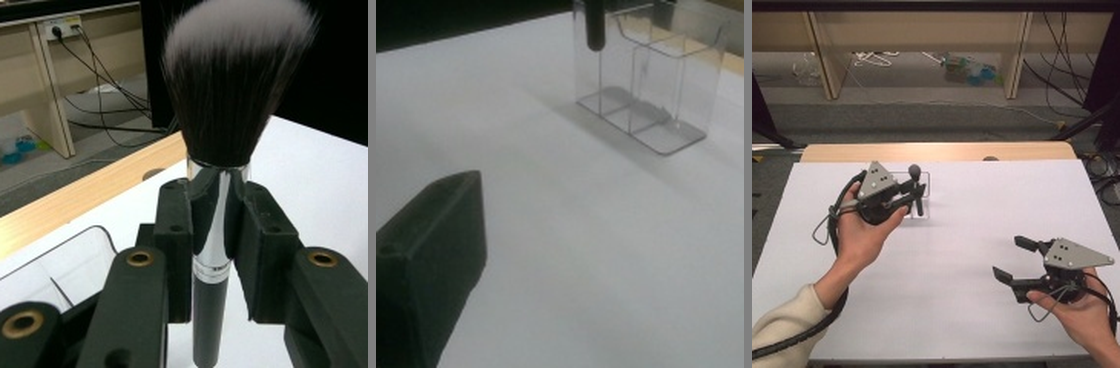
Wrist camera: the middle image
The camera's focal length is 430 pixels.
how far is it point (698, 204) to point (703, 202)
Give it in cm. They're about 0.5 centimetres apart.
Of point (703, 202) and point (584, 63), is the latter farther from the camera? yes
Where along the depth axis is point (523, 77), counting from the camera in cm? Estimated at 47.2 centimetres.
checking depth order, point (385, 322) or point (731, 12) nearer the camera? The nearer one is point (385, 322).
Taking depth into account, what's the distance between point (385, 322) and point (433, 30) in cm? Roughly 71.3 centimetres in a straight line.
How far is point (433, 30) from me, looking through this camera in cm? The camera is 70.4 centimetres from point (433, 30).
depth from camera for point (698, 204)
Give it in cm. Roughly 30.2 centimetres.
